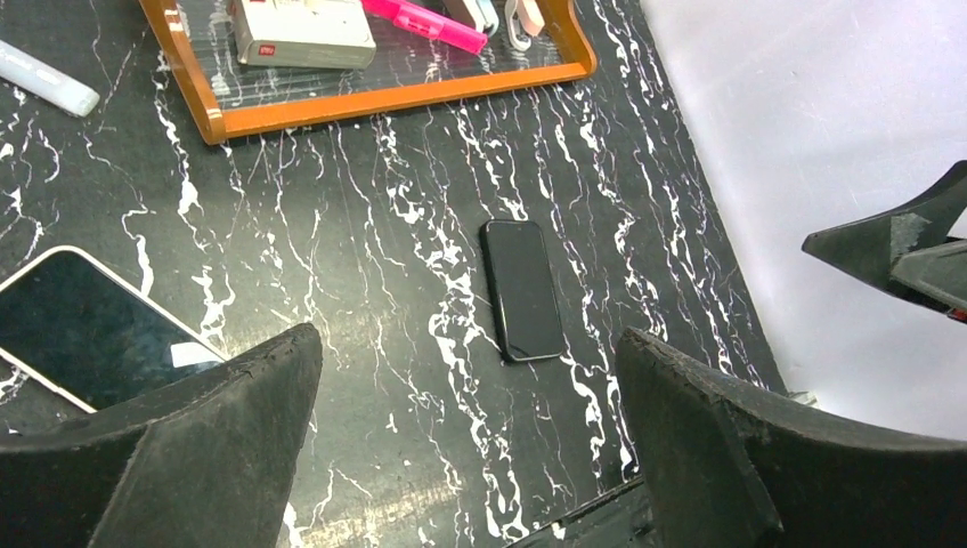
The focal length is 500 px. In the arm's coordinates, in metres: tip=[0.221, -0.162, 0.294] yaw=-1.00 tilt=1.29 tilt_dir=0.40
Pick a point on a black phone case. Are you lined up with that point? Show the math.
Black phone case: pixel (485, 242)
Spot straight below the gripper: (283, 415)
Error right in the picture ≈ 0.174 m
Error up in the picture ≈ 0.183 m
Picture right, in the arm's axes = (cos(yaw), sin(yaw)) = (cos(-1.00), sin(-1.00)) = (0.540, -0.841)
Picture up, in the arm's axes = (-sin(yaw), cos(yaw)) = (0.841, 0.540)
Move = error right × picture right + error up × picture up = 0.174 × (0.540, -0.841) + 0.183 × (0.841, 0.540) = (0.248, -0.048) m
Target = tip + move = (0.221, -0.162) + (0.248, -0.048) = (0.469, -0.210) m
Distance to move = √(0.248² + (-0.048)²) = 0.253 m
Lined up (within 0.02 m)? 0.253 ≥ 0.02, so no
